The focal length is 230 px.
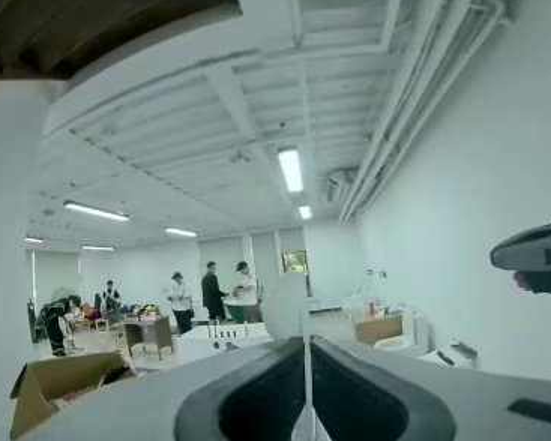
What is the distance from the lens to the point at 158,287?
15.026 feet

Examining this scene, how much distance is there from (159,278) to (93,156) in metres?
3.198

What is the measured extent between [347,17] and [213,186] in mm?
3049

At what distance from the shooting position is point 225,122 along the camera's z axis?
83.32 inches

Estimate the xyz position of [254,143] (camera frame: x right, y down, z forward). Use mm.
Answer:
(-206, -738, 2109)

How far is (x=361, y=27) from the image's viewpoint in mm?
1093

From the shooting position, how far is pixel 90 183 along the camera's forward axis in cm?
264.5

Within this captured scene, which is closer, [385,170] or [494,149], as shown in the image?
[494,149]

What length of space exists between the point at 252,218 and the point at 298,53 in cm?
384.6

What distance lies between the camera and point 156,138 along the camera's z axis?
220.6 centimetres

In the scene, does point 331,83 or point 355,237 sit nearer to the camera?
point 331,83

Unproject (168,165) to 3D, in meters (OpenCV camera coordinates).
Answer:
(-1.356, -0.694, 2.739)

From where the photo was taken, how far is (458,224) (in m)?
1.538

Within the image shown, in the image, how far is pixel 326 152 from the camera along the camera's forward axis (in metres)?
2.872

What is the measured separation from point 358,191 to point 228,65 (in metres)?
2.956

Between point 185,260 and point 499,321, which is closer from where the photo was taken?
point 499,321

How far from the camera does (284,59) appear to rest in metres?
1.081
